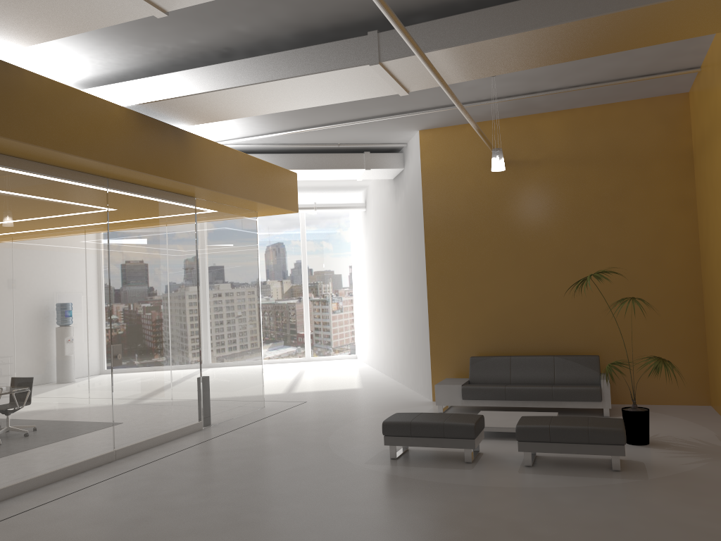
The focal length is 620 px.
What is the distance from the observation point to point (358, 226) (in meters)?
17.0

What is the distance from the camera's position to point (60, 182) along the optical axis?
264 inches

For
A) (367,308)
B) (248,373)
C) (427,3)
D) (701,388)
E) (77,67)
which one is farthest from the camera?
(367,308)

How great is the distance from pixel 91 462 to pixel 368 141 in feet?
22.4

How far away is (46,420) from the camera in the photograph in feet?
20.8

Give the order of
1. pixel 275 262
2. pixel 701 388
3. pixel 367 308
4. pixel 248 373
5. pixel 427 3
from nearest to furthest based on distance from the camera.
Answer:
1. pixel 427 3
2. pixel 701 388
3. pixel 248 373
4. pixel 367 308
5. pixel 275 262

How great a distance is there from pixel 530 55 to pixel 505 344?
16.4 feet

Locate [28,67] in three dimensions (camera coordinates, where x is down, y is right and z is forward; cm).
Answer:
(-229, -375, 705)

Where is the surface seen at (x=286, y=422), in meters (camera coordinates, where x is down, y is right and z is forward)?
(2.19, -1.06, 9.03)

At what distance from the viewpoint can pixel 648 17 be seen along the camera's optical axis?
546cm

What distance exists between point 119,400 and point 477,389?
188 inches

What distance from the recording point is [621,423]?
237 inches

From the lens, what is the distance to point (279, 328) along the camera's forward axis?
17.9 meters

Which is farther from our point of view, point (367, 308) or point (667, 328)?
point (367, 308)

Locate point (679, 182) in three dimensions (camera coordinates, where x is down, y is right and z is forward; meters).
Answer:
(-1.27, 4.62, 9.04)

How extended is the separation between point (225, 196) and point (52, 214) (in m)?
2.78

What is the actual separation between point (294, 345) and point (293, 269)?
2.19m

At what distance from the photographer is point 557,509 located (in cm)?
493

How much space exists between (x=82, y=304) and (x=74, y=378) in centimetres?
80

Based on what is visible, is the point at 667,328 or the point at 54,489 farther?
the point at 667,328

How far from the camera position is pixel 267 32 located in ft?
21.0

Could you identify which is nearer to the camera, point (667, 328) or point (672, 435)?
point (672, 435)

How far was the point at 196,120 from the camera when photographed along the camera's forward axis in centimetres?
777
